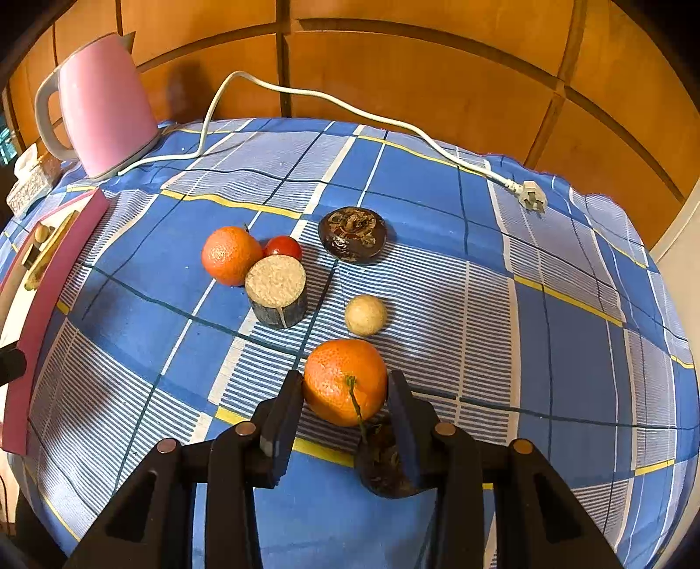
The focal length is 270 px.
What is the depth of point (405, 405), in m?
0.091
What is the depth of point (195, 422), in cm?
12.0
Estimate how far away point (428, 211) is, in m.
0.217
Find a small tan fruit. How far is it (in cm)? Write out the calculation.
Position in the image: (365, 313)
Opposite edges: (344, 315), (386, 315)
Apparent span = 386 - 344 = 42 px
Physical span ~ 2.3 cm
Distance = focal length * physical span / apparent span = 270 * 2.3 / 42 = 14.8 cm
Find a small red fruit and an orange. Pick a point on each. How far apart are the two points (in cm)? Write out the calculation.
Small red fruit: at (278, 245), depth ~ 16.0 cm
Orange: at (336, 360), depth ~ 11.0 cm
Offset across the image ~ 7.0 cm
Depth offset = 16.0 - 11.0 = 5.0 cm
Straight-line distance = sqrt(offset across the image**2 + depth offset**2) = sqrt(7.0**2 + 5.0**2) = 8.6 cm
